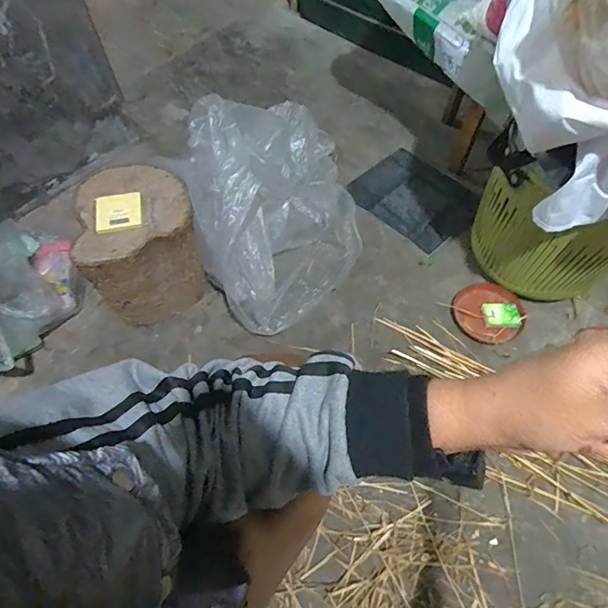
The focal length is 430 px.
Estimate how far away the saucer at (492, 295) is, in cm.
94.7
